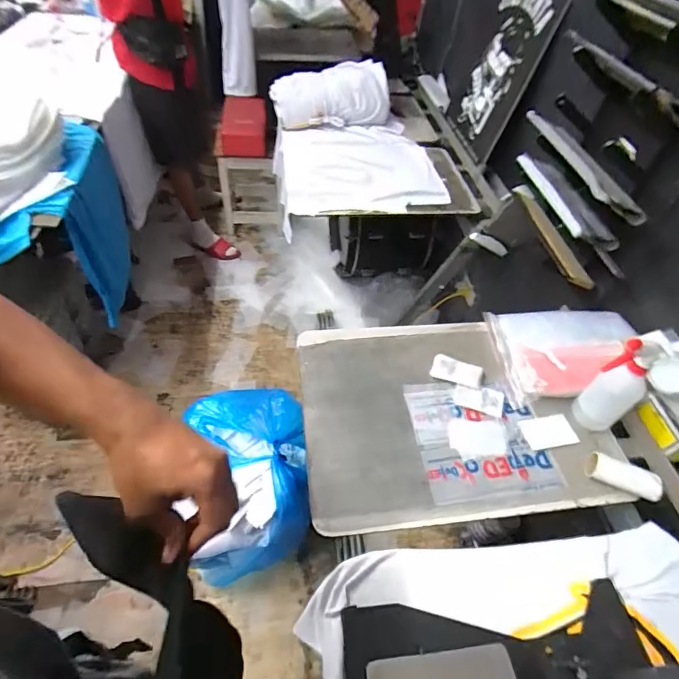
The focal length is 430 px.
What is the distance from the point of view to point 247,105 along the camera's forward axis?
6.324 feet

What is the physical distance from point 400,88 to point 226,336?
135.8cm

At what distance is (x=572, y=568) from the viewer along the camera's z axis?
624 mm

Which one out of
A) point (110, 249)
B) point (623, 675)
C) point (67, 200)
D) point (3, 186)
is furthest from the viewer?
point (110, 249)

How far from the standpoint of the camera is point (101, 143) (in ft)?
4.25

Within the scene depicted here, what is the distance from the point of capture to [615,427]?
825 mm

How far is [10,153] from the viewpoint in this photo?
99.2cm

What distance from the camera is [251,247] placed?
2.36 metres

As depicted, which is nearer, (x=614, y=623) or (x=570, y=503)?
(x=614, y=623)

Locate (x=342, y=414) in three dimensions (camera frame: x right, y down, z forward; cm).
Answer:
(0.5, 13.2, 74.9)

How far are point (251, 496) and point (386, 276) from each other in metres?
1.31

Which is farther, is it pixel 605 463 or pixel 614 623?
pixel 605 463

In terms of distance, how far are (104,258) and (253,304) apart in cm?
86.1

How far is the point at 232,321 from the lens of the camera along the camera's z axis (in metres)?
1.96

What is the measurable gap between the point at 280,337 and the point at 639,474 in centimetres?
147.7

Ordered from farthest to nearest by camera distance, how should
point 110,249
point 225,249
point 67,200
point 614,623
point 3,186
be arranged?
point 225,249
point 110,249
point 67,200
point 3,186
point 614,623

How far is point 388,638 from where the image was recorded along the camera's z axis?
536mm

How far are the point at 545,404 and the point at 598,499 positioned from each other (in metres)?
0.18

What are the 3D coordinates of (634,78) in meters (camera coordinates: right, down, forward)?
(0.515, -0.456, 0.746)

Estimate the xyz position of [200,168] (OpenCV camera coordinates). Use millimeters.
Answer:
(-825, -1019, 2552)

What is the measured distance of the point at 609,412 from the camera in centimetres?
75.1

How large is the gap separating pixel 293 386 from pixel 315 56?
1349mm

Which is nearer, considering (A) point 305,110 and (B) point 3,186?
(B) point 3,186
